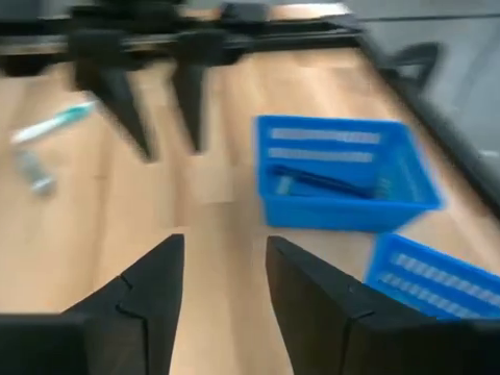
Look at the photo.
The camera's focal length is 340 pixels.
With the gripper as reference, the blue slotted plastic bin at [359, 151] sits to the right.
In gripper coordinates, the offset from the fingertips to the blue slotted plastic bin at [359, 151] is 16.2 cm right, 3.4 cm down and 26.1 cm forward.
